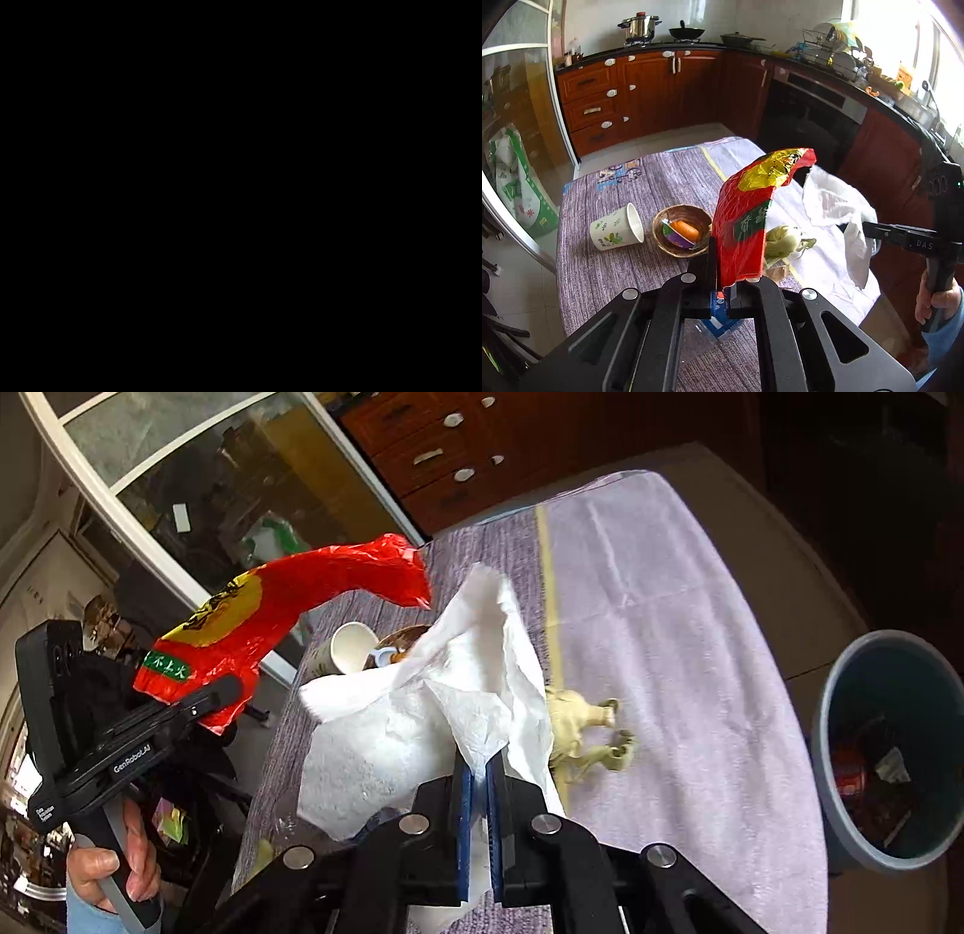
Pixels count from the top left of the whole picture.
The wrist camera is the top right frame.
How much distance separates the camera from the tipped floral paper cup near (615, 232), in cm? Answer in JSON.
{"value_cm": 25.0}
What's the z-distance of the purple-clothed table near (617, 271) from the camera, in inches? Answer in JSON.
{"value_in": 10.1}
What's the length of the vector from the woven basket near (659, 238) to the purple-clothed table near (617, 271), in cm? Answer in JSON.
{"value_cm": 9.6}
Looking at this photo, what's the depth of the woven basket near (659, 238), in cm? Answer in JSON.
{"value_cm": 28.6}
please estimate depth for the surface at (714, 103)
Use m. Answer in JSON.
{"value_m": 1.432}
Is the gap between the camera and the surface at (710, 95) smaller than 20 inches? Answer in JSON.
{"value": false}
